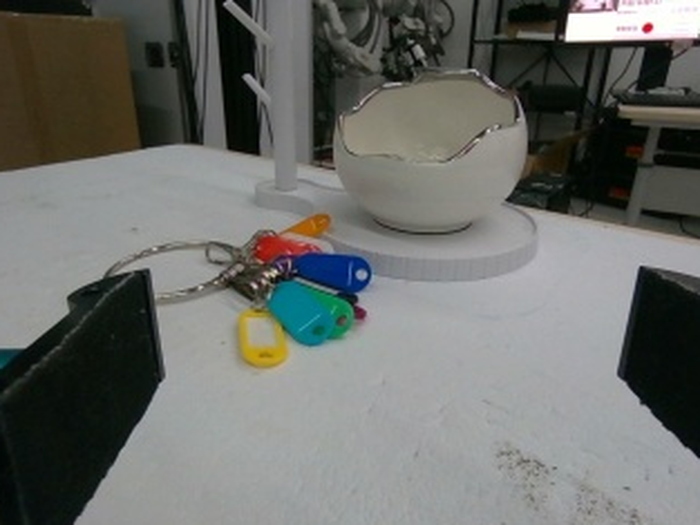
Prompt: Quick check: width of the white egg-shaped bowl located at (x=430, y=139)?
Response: 0.12 meters

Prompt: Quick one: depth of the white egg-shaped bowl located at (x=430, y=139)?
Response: 0.38 meters

